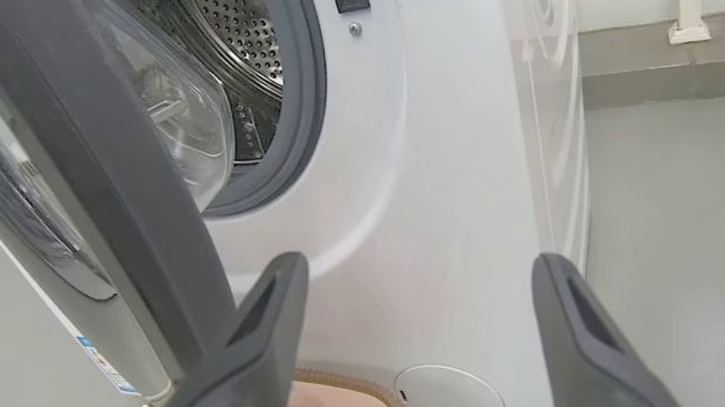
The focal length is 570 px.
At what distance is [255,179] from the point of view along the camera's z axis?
476 mm

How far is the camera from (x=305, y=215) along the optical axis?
0.480 meters

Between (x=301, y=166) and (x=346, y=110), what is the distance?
0.226ft

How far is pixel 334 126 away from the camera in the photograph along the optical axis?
419 mm

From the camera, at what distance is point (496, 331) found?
456mm

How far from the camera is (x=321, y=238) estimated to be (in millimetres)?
484

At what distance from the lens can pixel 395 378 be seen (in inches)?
21.17

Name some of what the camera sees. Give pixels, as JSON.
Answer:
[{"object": "steel drum", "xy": [217, 7]}]

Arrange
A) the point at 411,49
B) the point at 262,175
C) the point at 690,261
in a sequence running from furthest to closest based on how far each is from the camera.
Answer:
the point at 690,261, the point at 262,175, the point at 411,49

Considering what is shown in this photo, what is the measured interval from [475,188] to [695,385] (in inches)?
14.76

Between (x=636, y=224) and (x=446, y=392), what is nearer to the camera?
(x=446, y=392)

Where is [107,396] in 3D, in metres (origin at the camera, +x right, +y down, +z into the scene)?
(-0.363, 0.275, 0.818)

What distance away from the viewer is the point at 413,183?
398 millimetres

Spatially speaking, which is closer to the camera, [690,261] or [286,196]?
[286,196]

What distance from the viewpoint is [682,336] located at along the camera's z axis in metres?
0.612

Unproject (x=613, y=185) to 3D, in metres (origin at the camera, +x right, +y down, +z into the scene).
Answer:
(0.402, -0.030, 0.885)

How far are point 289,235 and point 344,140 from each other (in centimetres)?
12.0

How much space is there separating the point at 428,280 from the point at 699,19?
3.102 feet
